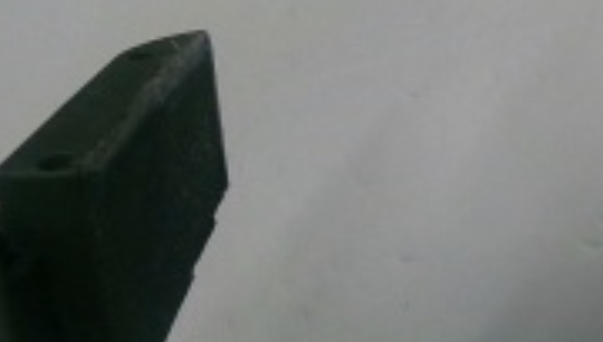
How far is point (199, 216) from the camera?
106mm

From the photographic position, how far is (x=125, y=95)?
0.09m

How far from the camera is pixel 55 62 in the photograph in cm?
23.3

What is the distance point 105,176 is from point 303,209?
0.278ft

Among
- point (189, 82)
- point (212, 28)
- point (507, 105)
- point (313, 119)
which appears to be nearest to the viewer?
point (189, 82)

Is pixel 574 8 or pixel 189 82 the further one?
pixel 574 8

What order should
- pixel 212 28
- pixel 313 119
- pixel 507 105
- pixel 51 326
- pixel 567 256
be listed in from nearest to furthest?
pixel 51 326
pixel 567 256
pixel 507 105
pixel 313 119
pixel 212 28

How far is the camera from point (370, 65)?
0.17 metres

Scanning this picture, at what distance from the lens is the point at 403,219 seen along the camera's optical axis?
0.15 metres

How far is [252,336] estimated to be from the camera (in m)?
0.15

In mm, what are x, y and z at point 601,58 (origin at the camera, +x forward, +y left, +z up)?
(145, -63, 24)

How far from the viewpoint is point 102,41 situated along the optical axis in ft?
0.75

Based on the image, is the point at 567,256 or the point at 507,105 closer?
the point at 567,256

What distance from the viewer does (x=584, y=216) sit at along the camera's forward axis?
13.0cm

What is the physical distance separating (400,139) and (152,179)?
0.08 meters

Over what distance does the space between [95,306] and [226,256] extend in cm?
8.2

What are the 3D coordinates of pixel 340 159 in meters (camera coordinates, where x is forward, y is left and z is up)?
(0.163, -0.009, 0.003)

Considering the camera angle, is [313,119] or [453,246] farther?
[313,119]

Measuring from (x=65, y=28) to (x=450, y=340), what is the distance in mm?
167

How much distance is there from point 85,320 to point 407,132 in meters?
0.09

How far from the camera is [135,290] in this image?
0.09 m

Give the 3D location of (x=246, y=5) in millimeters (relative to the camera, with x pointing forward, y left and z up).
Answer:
(207, 15, 47)

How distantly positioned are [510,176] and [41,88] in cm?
14.7
